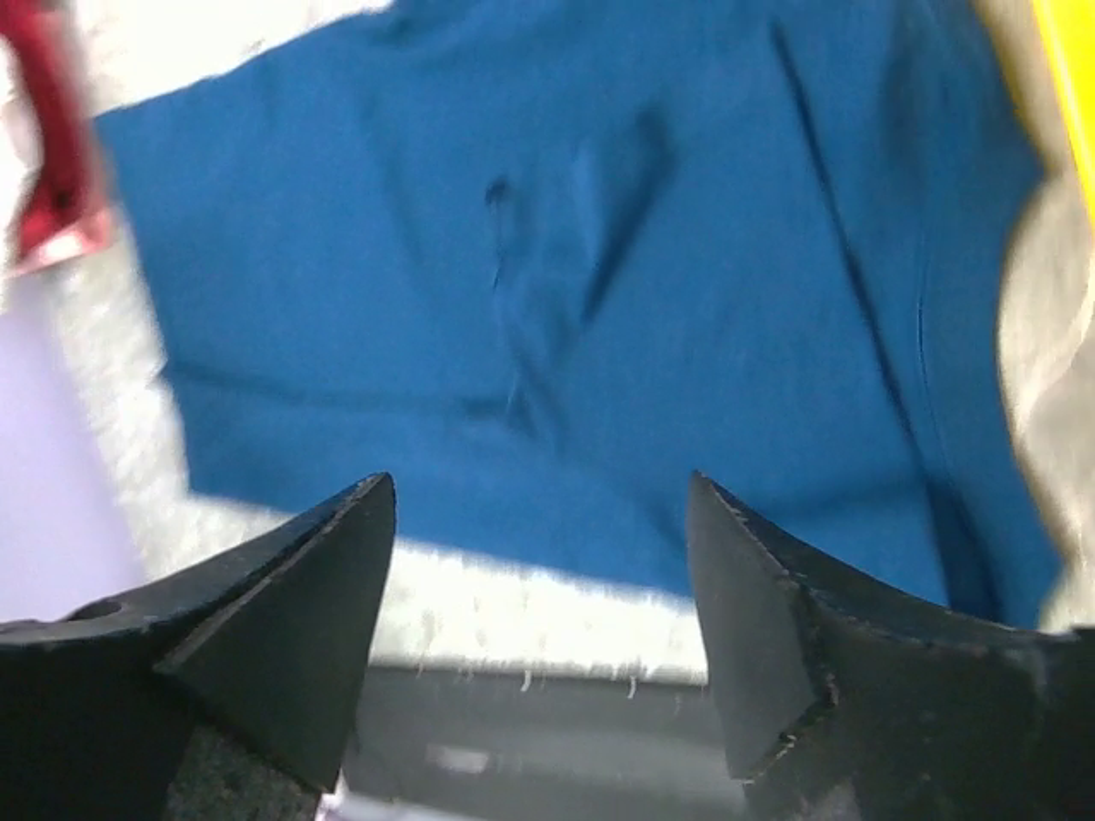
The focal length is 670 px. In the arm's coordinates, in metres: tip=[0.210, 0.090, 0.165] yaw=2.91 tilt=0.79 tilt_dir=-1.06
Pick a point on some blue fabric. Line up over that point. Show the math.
Blue fabric: at (541, 260)
Going straight down, the gripper lands at: (773, 349)
Offset right in the picture ≈ -0.116 m
Offset up in the picture ≈ 0.028 m
Picture right, in the arm's axes = (cos(yaw), sin(yaw)) = (cos(2.91), sin(2.91)) = (-0.973, 0.230)
Picture up, in the arm's axes = (-sin(yaw), cos(yaw)) = (-0.230, -0.973)
Move = offset right × picture right + offset up × picture up = -0.116 × (-0.973, 0.230) + 0.028 × (-0.230, -0.973) = (0.106, -0.054) m
Goal = tip + move = (0.210, 0.090) + (0.106, -0.054) = (0.316, 0.036) m
Distance to move = √(0.106² + (-0.054)²) = 0.119 m
Lined up already (within 0.02 m)? 0.119 ≥ 0.02, so no
